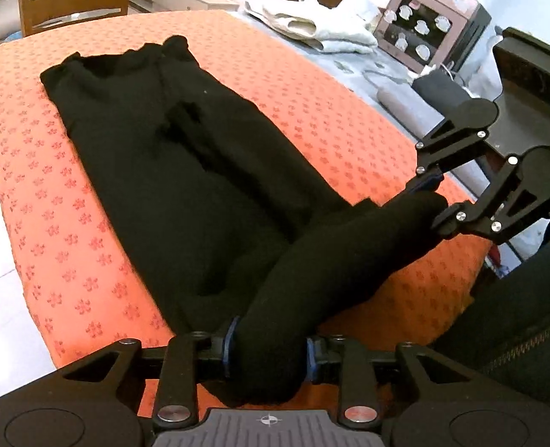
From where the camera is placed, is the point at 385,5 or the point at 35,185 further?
the point at 385,5

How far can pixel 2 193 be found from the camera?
212mm

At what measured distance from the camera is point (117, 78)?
33.4cm

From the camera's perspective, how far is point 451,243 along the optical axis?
366 millimetres

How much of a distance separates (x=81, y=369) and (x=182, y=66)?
1.326 ft

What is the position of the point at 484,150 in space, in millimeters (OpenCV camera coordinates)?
(172, -63, 216)

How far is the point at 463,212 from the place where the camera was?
197 mm

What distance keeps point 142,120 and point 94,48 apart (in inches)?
10.79

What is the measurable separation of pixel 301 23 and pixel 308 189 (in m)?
0.576

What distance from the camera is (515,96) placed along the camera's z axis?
19.8 cm

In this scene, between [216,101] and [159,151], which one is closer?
[159,151]

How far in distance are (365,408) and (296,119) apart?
0.398 meters

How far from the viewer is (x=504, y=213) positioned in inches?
6.89

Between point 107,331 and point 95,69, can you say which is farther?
point 95,69

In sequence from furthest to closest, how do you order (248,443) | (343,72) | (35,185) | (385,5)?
(385,5), (343,72), (35,185), (248,443)

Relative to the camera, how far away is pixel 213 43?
0.522 metres

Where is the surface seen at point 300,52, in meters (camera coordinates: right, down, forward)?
(0.056, -0.375, 0.628)

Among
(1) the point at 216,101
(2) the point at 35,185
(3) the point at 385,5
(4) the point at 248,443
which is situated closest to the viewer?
(4) the point at 248,443

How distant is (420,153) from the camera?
0.260m

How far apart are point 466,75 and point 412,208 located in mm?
1127

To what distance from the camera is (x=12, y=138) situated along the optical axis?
0.249 meters

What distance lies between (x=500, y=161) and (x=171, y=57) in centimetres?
40.5

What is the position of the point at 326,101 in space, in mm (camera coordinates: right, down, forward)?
(83, -196, 485)
